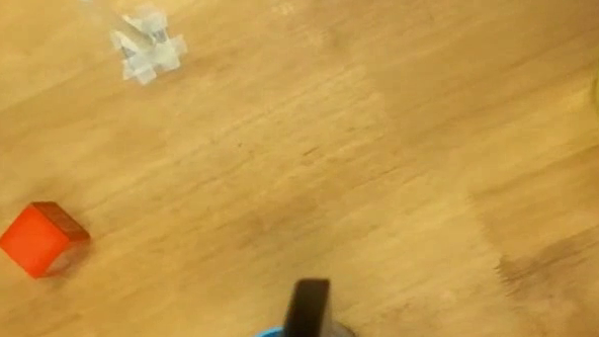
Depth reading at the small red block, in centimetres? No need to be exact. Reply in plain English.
I'd estimate 48 cm.
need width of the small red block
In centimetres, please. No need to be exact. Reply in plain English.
Roughly 4 cm.
